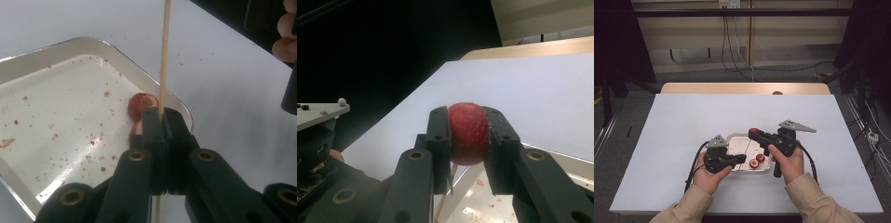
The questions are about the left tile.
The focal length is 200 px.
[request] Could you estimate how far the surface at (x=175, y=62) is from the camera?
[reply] approx. 27.8 cm
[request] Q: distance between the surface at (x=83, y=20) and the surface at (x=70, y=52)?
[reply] approx. 8.6 cm
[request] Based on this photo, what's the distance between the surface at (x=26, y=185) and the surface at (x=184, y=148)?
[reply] approx. 10.7 cm
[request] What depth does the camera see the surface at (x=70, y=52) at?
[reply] approx. 20.2 cm
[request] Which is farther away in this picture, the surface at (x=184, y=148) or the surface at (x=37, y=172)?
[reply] the surface at (x=37, y=172)
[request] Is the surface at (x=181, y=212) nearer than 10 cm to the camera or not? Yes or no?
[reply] no
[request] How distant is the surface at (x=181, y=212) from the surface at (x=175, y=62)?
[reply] approx. 19.0 cm
